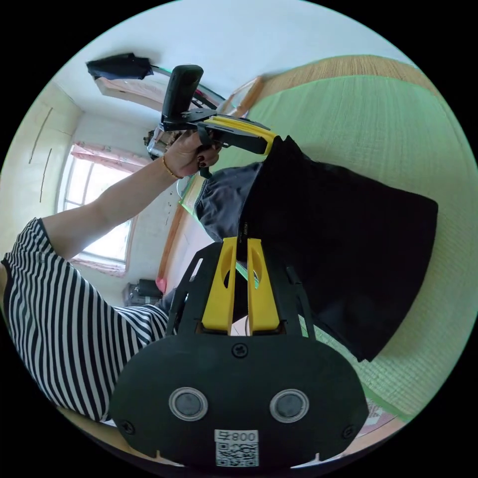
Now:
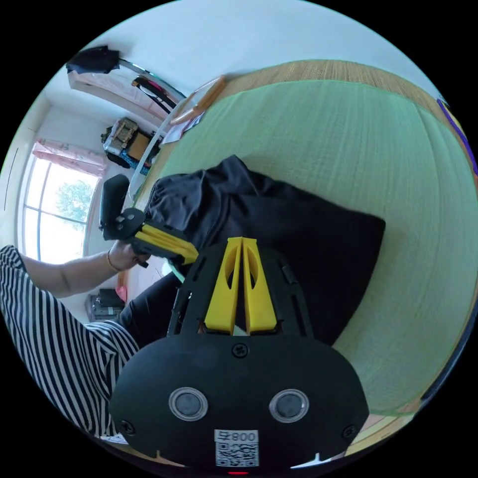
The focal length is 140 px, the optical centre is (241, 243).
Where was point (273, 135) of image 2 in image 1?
[323, 128]
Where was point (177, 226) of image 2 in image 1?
[231, 214]
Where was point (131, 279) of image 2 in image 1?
[172, 271]
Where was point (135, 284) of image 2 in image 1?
[175, 276]
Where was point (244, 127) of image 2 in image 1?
[293, 122]
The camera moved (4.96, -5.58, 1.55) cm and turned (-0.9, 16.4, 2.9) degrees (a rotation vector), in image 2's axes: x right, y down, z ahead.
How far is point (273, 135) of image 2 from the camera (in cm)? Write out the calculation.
Same point in image 1: (323, 128)
Lens distortion: too large to triangulate
Depth by eye ≈ 35.8 cm
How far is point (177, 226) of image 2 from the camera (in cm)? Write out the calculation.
Same point in image 1: (231, 214)
Lens distortion: small
With the camera's turn undone = (231, 214) rotated by (0.9, -16.4, -2.9) degrees = (187, 211)
Shift in y = 211 − 226 = -15 px
Pixels from centre = 211 − 243 = -32 px
Depth = (focal length × move down − pixels from centre × move ahead) / shift = (140 × (-5.58) − (-32) × 1.55) / (-15) = (-781.2 − (-49.6)) / (-15) = -731.6 / (-15) = 48.8 cm
